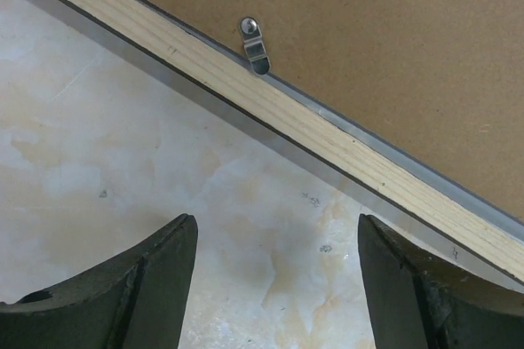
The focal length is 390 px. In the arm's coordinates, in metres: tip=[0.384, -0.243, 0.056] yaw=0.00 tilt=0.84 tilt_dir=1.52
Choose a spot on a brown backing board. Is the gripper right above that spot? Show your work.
Brown backing board: pixel (478, 59)
Spot straight below the gripper: (272, 213)
Error right in the picture ≈ 0.102 m
Error up in the picture ≈ 0.077 m
Picture right, in the arm's axes = (cos(yaw), sin(yaw)) = (cos(0.00), sin(0.00)) = (1.000, 0.000)
Picture up, in the arm's axes = (-sin(yaw), cos(yaw)) = (0.000, 1.000)
Move = error right × picture right + error up × picture up = 0.102 × (1.000, 0.000) + 0.077 × (0.000, 1.000) = (0.102, 0.077) m
Target = tip + move = (0.384, -0.243) + (0.102, 0.077) = (0.486, -0.166) m
Distance to move = √(0.102² + 0.077²) = 0.128 m
Lined up (within 0.02 m)? 0.128 ≥ 0.02, so no
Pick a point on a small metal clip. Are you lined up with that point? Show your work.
Small metal clip: pixel (258, 57)
Spot straight below the gripper: (272, 213)
Error right in the picture ≈ -0.008 m
Error up in the picture ≈ 0.073 m
Picture right, in the arm's axes = (cos(yaw), sin(yaw)) = (cos(0.00), sin(0.00)) = (1.000, 0.000)
Picture up, in the arm's axes = (-sin(yaw), cos(yaw)) = (0.000, 1.000)
Move = error right × picture right + error up × picture up = -0.008 × (1.000, 0.000) + 0.073 × (0.000, 1.000) = (-0.008, 0.073) m
Target = tip + move = (0.384, -0.243) + (-0.008, 0.073) = (0.376, -0.170) m
Distance to move = √((-0.008)² + 0.073²) = 0.073 m
Lined up (within 0.02 m)? 0.073 ≥ 0.02, so no
